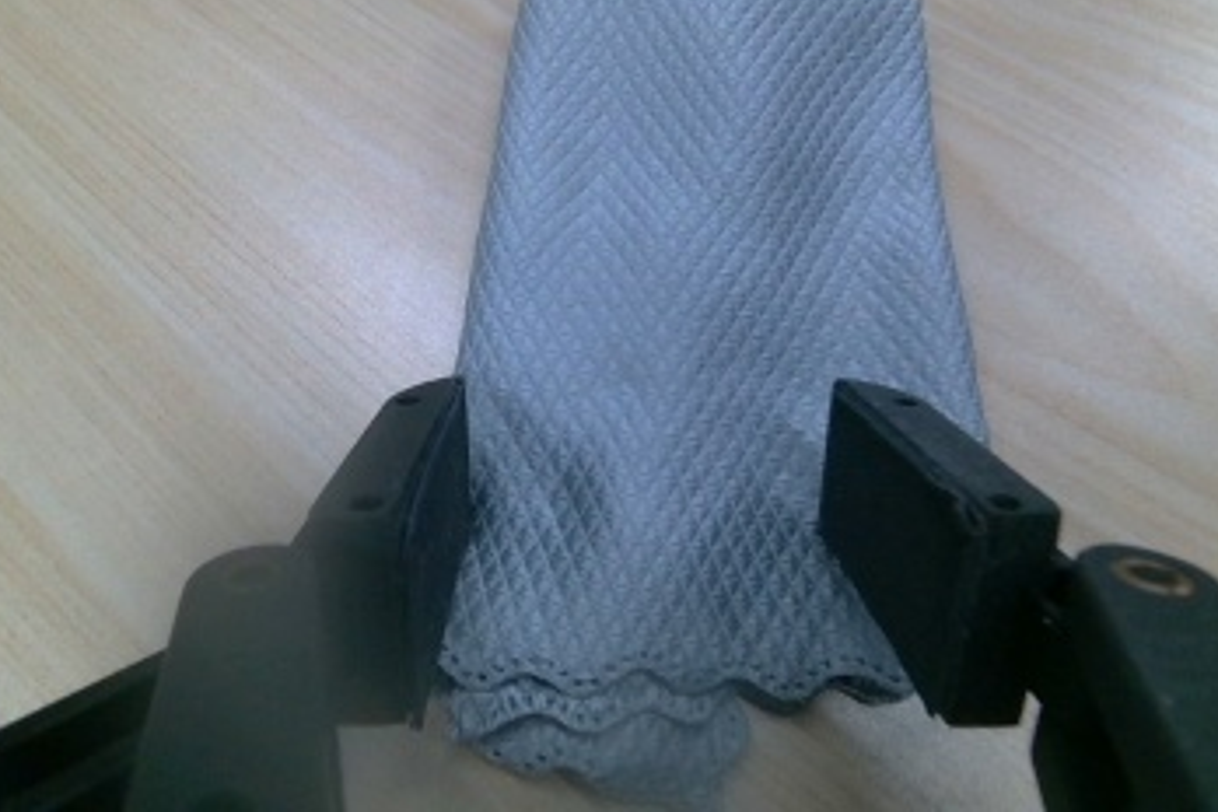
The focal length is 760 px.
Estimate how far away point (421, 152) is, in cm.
14.0
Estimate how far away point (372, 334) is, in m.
0.12
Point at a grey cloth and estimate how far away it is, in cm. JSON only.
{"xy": [712, 271], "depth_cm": 10.4}
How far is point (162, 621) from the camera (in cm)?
10.7
